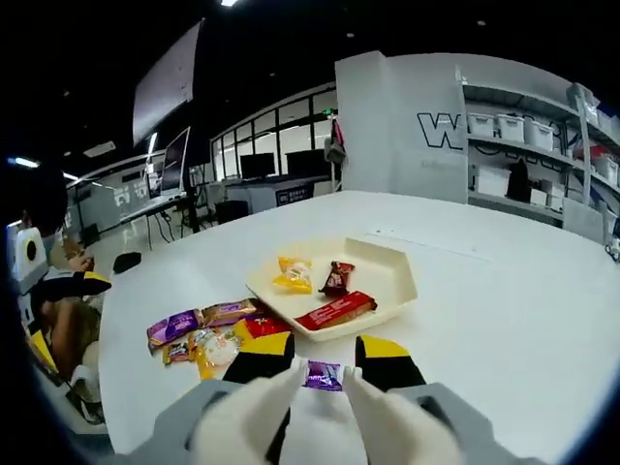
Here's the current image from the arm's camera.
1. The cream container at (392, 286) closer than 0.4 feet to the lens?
Nope.
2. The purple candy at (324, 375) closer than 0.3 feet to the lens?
Nope.
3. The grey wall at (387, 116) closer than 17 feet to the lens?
Yep.
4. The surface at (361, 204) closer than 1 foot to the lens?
Nope.
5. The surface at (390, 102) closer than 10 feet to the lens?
Yep.
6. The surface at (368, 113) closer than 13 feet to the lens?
Yep.
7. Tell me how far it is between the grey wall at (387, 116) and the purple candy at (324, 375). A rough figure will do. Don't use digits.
Nine feet.
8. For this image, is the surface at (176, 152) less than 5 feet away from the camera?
Yep.
